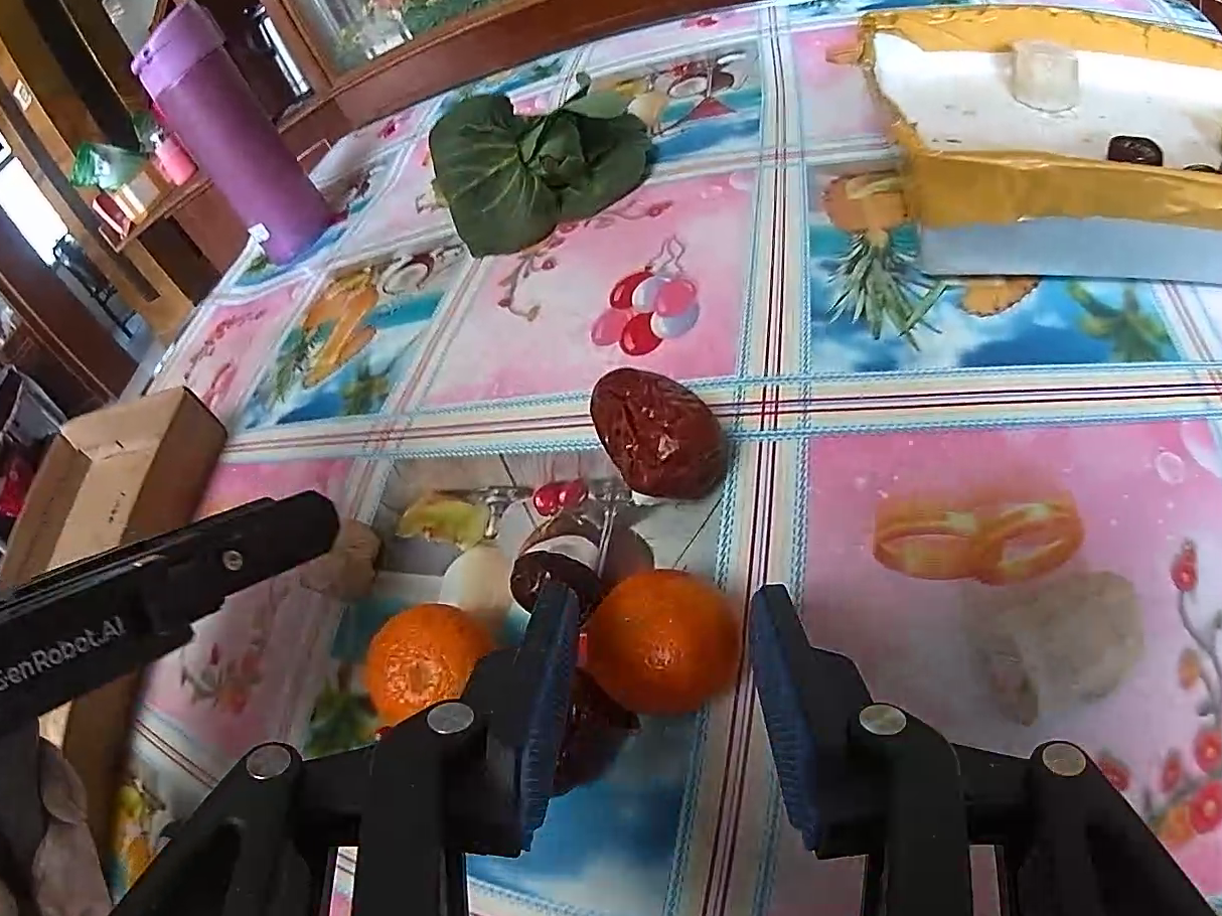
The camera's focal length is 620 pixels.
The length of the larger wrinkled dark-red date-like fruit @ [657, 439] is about 4.2 cm.
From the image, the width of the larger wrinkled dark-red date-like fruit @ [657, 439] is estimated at 2.9 cm.
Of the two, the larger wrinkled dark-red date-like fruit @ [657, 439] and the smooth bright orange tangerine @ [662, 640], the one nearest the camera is the smooth bright orange tangerine.
